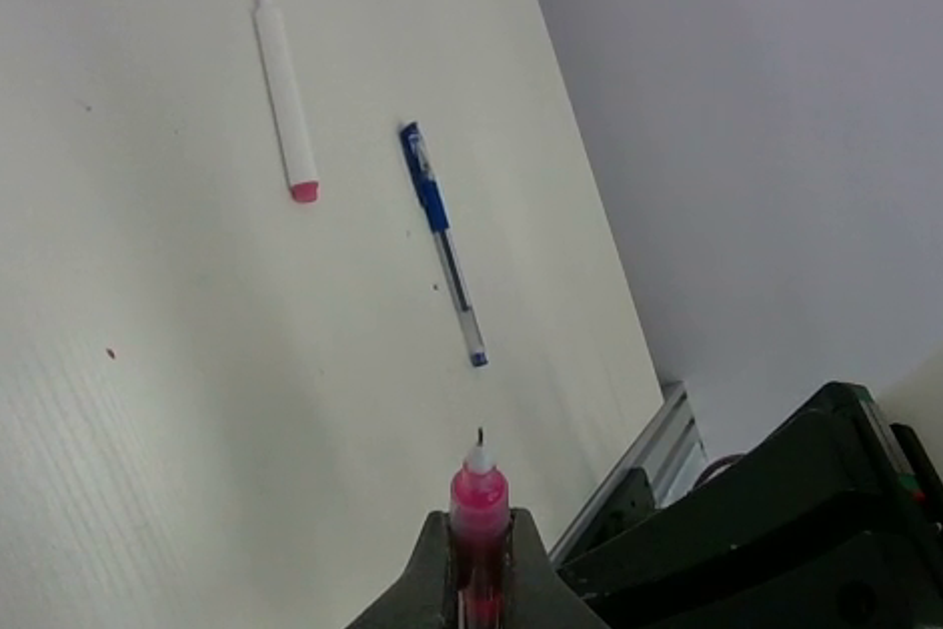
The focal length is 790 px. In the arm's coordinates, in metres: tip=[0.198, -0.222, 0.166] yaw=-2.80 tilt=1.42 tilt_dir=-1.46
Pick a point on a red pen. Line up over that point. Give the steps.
Red pen: pixel (479, 489)
Spot straight below the gripper: (31, 616)
Offset right in the image ≈ -0.024 m, after correcting for the viewing angle (in raw pixels, the point is right of the landing spot)
Offset up in the image ≈ -0.003 m
Image right, in the arm's axes = (cos(yaw), sin(yaw)) = (cos(-2.80), sin(-2.80)) = (-0.942, -0.335)
Image up, in the arm's axes = (-sin(yaw), cos(yaw)) = (0.335, -0.942)
Move = offset right × image right + offset up × image up = -0.024 × (-0.942, -0.335) + (-0.003) × (0.335, -0.942) = (0.022, 0.011) m
New position = tip + move = (0.198, -0.222) + (0.022, 0.011) = (0.220, -0.211) m
Length of the move = √(0.022² + 0.011²) = 0.025 m
Lined up before moving (within 0.02 m)? 0.025 ≥ 0.02, so no
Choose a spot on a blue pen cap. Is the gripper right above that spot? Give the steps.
Blue pen cap: pixel (411, 139)
Spot straight below the gripper: (31, 616)
Offset right in the image ≈ 0.148 m
Offset up in the image ≈ 0.298 m
Image right, in the arm's axes = (cos(yaw), sin(yaw)) = (cos(-2.80), sin(-2.80)) = (-0.942, -0.335)
Image up, in the arm's axes = (-sin(yaw), cos(yaw)) = (0.335, -0.942)
Move = offset right × image right + offset up × image up = 0.148 × (-0.942, -0.335) + 0.298 × (0.335, -0.942) = (-0.040, -0.330) m
New position = tip + move = (0.198, -0.222) + (-0.040, -0.330) = (0.158, -0.552) m
Length of the move = √((-0.040)² + (-0.330)²) = 0.332 m
Lined up (within 0.02 m)? 0.332 ≥ 0.02, so no
